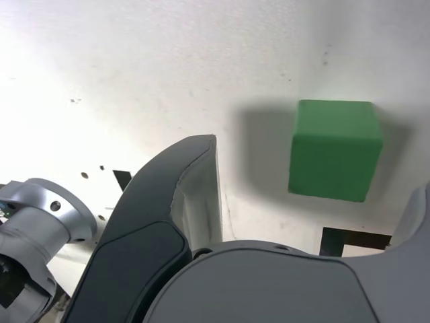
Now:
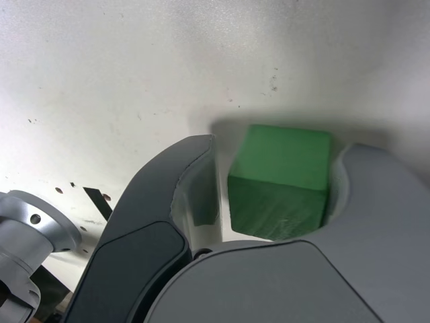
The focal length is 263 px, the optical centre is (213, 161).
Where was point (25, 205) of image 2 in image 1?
[46, 192]
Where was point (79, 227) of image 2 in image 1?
[97, 216]
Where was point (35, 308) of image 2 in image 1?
[52, 296]
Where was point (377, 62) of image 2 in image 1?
[418, 38]
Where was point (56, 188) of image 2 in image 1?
[82, 173]
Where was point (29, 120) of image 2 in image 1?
[73, 100]
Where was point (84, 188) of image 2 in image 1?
[114, 171]
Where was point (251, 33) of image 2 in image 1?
[312, 13]
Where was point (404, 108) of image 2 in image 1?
out of view
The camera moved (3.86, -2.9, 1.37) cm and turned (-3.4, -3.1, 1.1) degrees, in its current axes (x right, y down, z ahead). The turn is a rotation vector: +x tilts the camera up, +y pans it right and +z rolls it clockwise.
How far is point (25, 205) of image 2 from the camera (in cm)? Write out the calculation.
Same point in image 1: (46, 192)
Lens distortion: small
With the camera's turn undone = (46, 192) rotated by (3.4, 3.1, -1.1) degrees = (67, 178)
Shift in x = 67 - 25 = 42 px
Pixels from centre = 67 - 213 = -146 px
Depth = (focal length * move right - pixels from centre * move ahead) / shift = (263 * 3.86 - (-146) * 1.37) / 42 = (1015.18 - (-200.02)) / 42 = 1215.2 / 42 = 28.9 cm
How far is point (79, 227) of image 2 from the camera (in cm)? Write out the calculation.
Same point in image 1: (97, 216)
Lens distortion: small
With the camera's turn undone = (97, 216) rotated by (3.4, 3.1, -1.1) degrees = (116, 201)
Shift in x = 116 - 79 = 37 px
Pixels from centre = 116 - 213 = -97 px
Depth = (focal length * move right - pixels from centre * move ahead) / shift = (263 * 3.86 - (-97) * 1.37) / 37 = (1015.18 - (-132.89)) / 37 = 1148.07 / 37 = 31.0 cm
